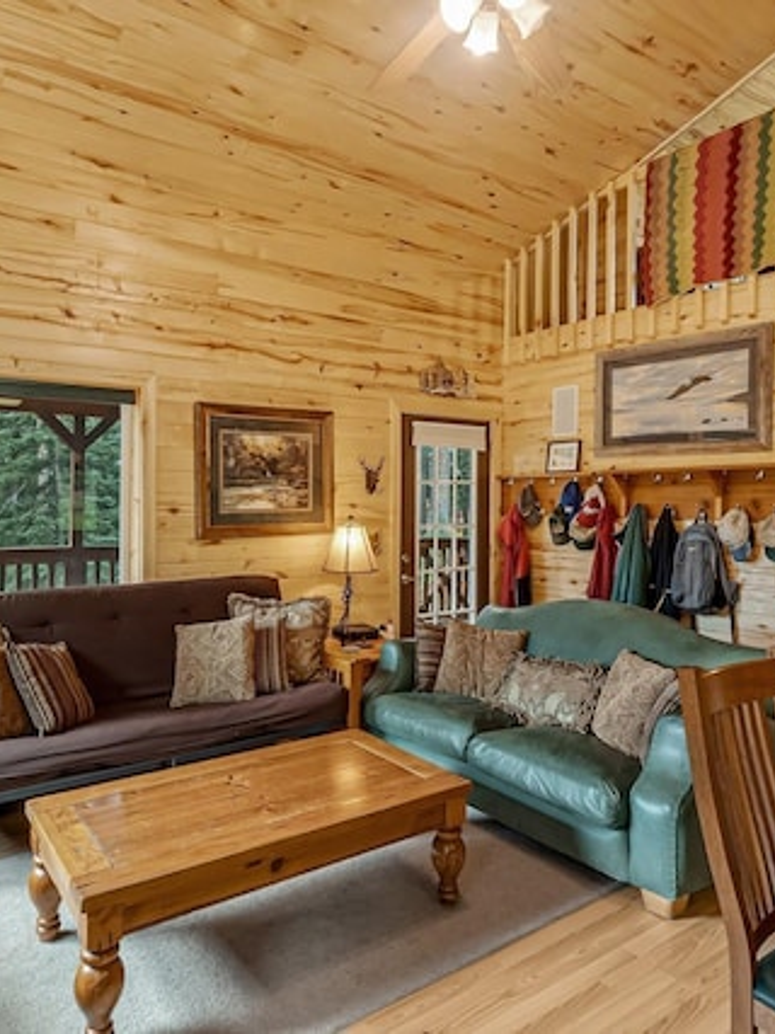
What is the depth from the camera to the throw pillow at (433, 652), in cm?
388.1
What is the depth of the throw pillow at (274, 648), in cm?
375.6
